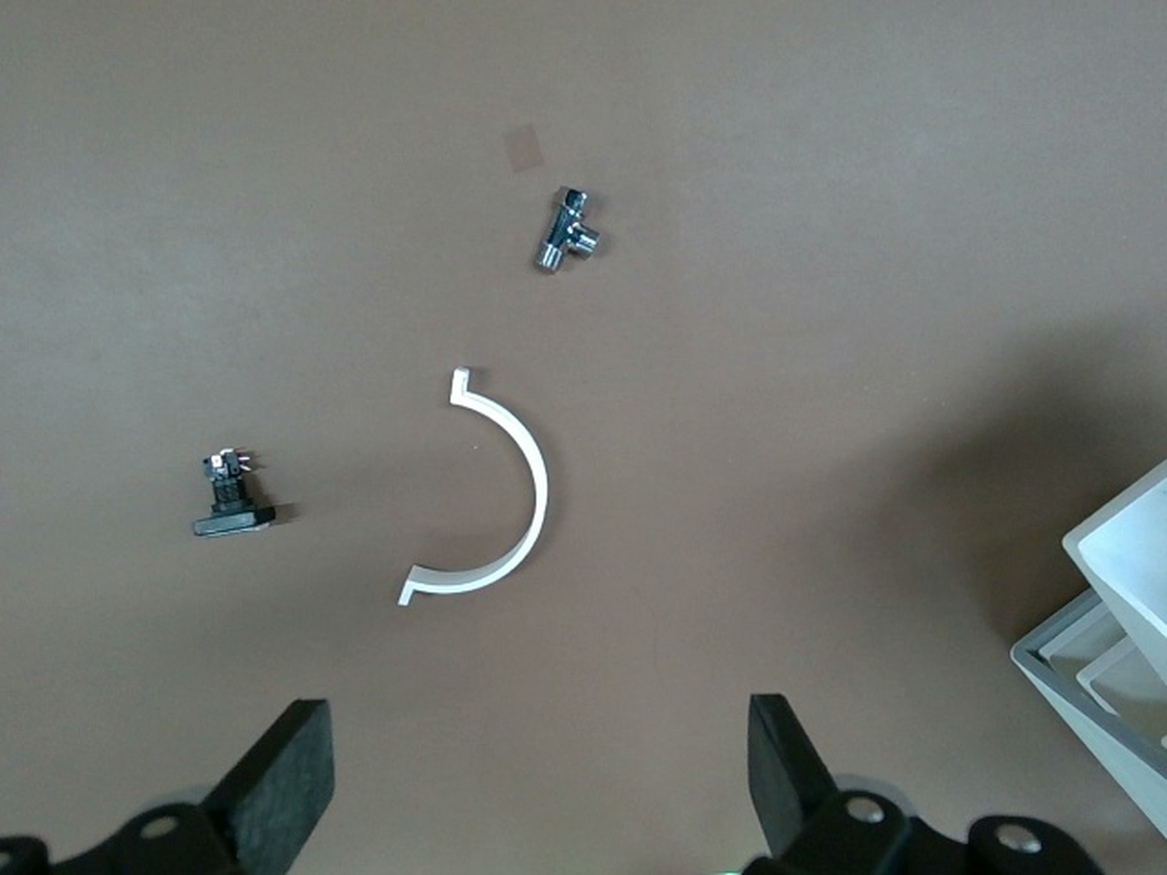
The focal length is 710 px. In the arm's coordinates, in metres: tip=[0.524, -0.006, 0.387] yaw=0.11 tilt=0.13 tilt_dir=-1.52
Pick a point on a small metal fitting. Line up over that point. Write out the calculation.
Small metal fitting: pixel (569, 236)
Going straight down, the gripper lands at: (579, 415)
Error right in the image ≈ -0.004 m
Error up in the image ≈ 0.134 m
Image right, in the arm's axes = (cos(yaw), sin(yaw)) = (cos(0.11), sin(0.11)) = (0.994, 0.110)
Image up, in the arm's axes = (-sin(yaw), cos(yaw)) = (-0.110, 0.994)
Move = error right · image right + error up · image up = -0.004 · (0.994, 0.110) + 0.134 · (-0.110, 0.994) = (-0.019, 0.133) m
New position = tip + move = (0.524, -0.006) + (-0.019, 0.133) = (0.505, 0.127) m
Distance to move = √((-0.019)² + 0.133²) = 0.134 m
Already lined up (within 0.02 m)? 0.134 ≥ 0.02, so no
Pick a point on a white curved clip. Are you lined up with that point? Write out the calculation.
White curved clip: pixel (423, 578)
Going straight down, the gripper lands at: (579, 415)
Error right in the image ≈ -0.127 m
Error up in the image ≈ -0.127 m
Image right, in the arm's axes = (cos(yaw), sin(yaw)) = (cos(0.11), sin(0.11)) = (0.994, 0.110)
Image up, in the arm's axes = (-sin(yaw), cos(yaw)) = (-0.110, 0.994)
Move = error right · image right + error up · image up = -0.127 · (0.994, 0.110) + (-0.127) · (-0.110, 0.994) = (-0.112, -0.140) m
New position = tip + move = (0.524, -0.006) + (-0.112, -0.140) = (0.412, -0.146) m
Distance to move = √((-0.112)² + (-0.140)²) = 0.179 m
Lined up (within 0.02 m)? 0.179 ≥ 0.02, so no
